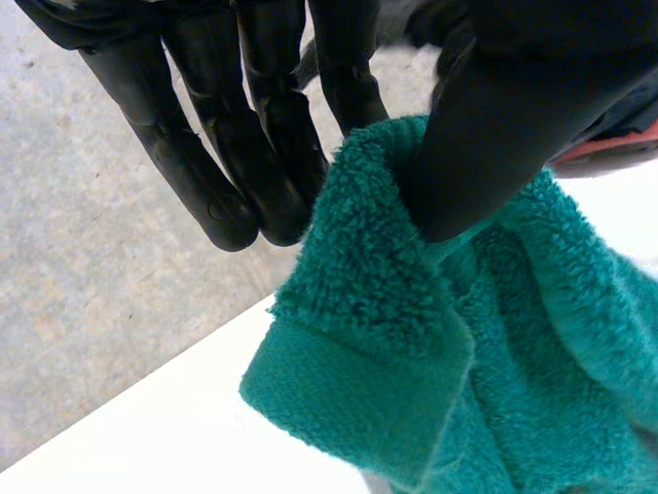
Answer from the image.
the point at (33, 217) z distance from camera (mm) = 587
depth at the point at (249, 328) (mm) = 669
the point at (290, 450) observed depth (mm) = 365
